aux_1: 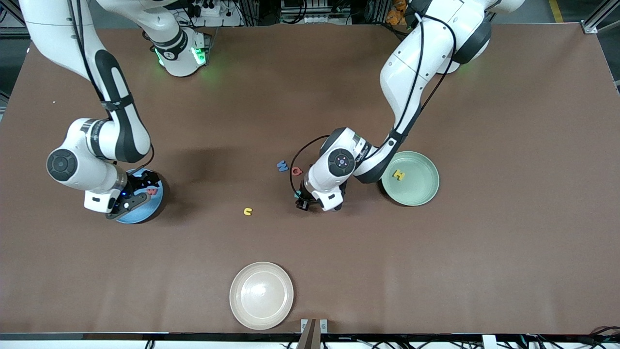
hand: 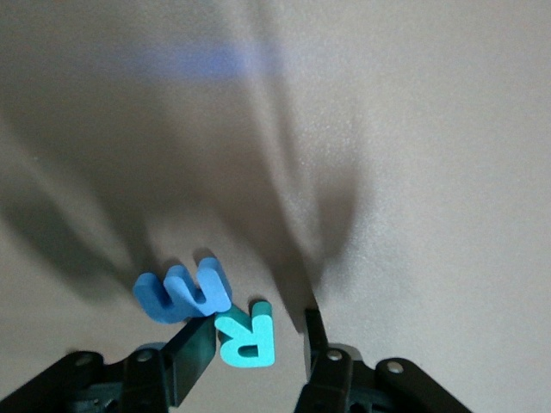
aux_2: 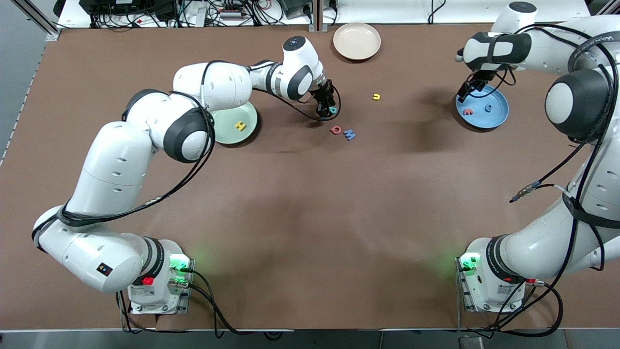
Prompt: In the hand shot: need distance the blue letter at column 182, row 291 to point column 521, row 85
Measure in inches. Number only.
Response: 5.7

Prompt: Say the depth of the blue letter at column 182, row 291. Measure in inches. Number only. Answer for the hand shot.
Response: 5.4

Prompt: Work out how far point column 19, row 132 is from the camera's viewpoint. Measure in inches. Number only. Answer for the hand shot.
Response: 4.3

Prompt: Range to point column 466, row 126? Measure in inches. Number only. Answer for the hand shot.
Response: 4.6

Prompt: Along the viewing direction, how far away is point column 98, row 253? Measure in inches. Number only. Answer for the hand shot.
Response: 5.3

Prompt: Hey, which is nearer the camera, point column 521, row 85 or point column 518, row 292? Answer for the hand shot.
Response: point column 521, row 85

